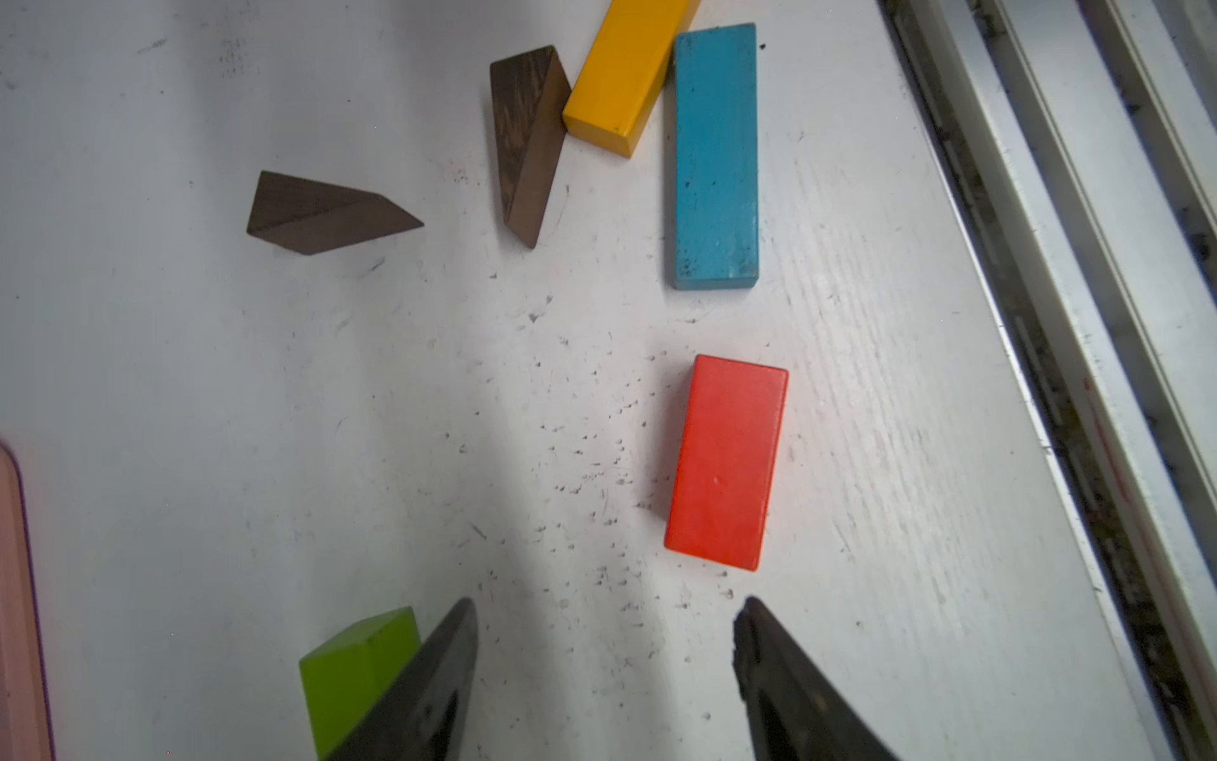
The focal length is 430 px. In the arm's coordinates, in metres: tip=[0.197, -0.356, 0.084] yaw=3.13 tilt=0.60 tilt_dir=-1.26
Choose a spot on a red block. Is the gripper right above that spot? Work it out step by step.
Red block: pixel (737, 394)
Where the gripper would land: (647, 529)
Error right in the picture ≈ 0.033 m
Error up in the picture ≈ 0.046 m
Picture right, in the arm's axes = (cos(yaw), sin(yaw)) = (cos(3.13), sin(3.13)) = (-1.000, 0.012)
Picture up, in the arm's axes = (-sin(yaw), cos(yaw)) = (-0.012, -1.000)
Move = error right · picture right + error up · picture up = 0.033 · (-1.000, 0.012) + 0.046 · (-0.012, -1.000) = (-0.034, -0.046) m
New position = tip + move = (0.197, -0.356) + (-0.034, -0.046) = (0.163, -0.402) m
Distance to move = √((-0.034)² + (-0.046)²) = 0.057 m
Lined up (within 0.02 m)? 0.057 ≥ 0.02, so no
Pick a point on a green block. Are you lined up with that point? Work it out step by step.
Green block: pixel (348, 672)
Where the gripper would land: (647, 529)
Error right in the picture ≈ -0.106 m
Error up in the picture ≈ -0.045 m
Picture right, in the arm's axes = (cos(yaw), sin(yaw)) = (cos(3.13), sin(3.13)) = (-1.000, 0.012)
Picture up, in the arm's axes = (-sin(yaw), cos(yaw)) = (-0.012, -1.000)
Move = error right · picture right + error up · picture up = -0.106 · (-1.000, 0.012) + (-0.045) · (-0.012, -1.000) = (0.107, 0.044) m
New position = tip + move = (0.197, -0.356) + (0.107, 0.044) = (0.304, -0.312) m
Distance to move = √(0.107² + 0.044²) = 0.116 m
Lined up (within 0.02 m)? 0.116 ≥ 0.02, so no
